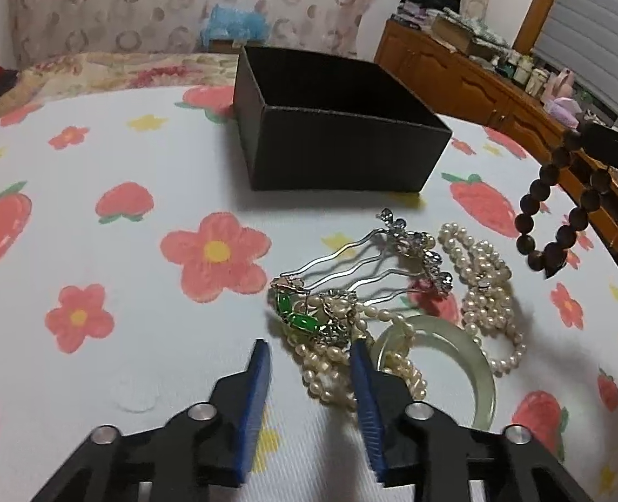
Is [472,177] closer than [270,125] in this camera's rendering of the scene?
No

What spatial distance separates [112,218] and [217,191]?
6.5 centimetres

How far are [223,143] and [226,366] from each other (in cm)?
16.4

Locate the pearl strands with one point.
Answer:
(315, 364)

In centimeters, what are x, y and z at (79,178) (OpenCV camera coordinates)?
(-14.9, -4.9, 17.5)

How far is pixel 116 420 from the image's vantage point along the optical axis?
9.9 cm

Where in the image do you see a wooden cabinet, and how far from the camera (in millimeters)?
(474, 83), 1339 millimeters

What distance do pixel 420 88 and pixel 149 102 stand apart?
6.063 ft

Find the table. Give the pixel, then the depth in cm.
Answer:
[42, 331], 11.1 cm

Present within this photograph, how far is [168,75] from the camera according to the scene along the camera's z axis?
37.48 inches

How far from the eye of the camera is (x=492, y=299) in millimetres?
183

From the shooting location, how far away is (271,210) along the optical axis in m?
0.192

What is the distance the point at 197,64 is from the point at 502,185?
1143 millimetres

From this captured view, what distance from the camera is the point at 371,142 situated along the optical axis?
0.192 m

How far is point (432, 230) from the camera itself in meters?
0.217

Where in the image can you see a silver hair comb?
[366, 261]

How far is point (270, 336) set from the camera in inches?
5.52

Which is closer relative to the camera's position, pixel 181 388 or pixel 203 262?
pixel 181 388

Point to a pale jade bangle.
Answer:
(452, 358)

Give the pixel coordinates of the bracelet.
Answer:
[555,212]

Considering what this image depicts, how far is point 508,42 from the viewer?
4.698 feet

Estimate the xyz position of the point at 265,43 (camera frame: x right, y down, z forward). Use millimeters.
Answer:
(-270, -1289, 1764)

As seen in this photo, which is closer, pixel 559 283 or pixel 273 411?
pixel 273 411
